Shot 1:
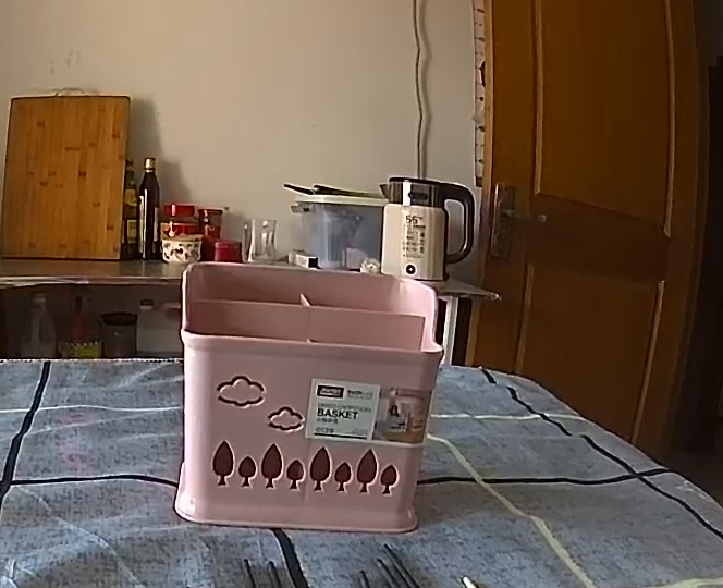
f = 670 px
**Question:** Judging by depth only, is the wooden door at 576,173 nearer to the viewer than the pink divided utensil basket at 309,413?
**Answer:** No

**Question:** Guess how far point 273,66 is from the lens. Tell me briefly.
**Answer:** The z-distance from the camera to point 273,66 is 1.77 m.

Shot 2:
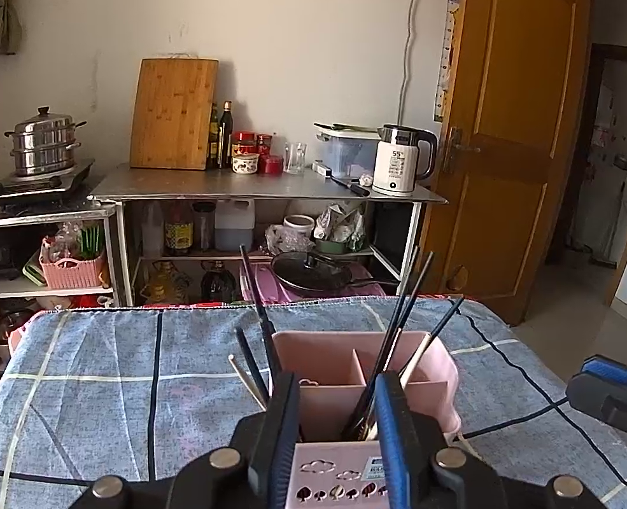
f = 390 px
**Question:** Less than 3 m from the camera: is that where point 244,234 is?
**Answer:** Yes

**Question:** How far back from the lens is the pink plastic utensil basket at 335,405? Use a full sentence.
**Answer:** The pink plastic utensil basket at 335,405 appears at a camera distance of 0.29 m.

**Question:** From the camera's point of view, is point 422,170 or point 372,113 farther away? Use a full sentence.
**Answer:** Seen from the camera, of point 372,113 and point 422,170 the further one is point 372,113.

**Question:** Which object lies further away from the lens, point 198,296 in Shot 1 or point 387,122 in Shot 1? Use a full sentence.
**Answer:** In terms of distance to the camera, between point 198,296 in Shot 1 and point 387,122 in Shot 1 the larger belongs to point 387,122 in Shot 1.

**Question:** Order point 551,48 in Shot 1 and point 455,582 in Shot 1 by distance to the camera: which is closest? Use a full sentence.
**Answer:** Point 551,48 in Shot 1 and point 455,582 in Shot 1 differ in depth, and the closer of them is point 455,582 in Shot 1.

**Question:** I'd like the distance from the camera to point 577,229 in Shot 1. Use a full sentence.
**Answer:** Point 577,229 in Shot 1 appears at a camera distance of 1.74 m.

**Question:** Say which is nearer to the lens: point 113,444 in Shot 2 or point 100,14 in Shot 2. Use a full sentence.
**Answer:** Of point 113,444 in Shot 2 and point 100,14 in Shot 2, the camera is closer to point 113,444 in Shot 2.

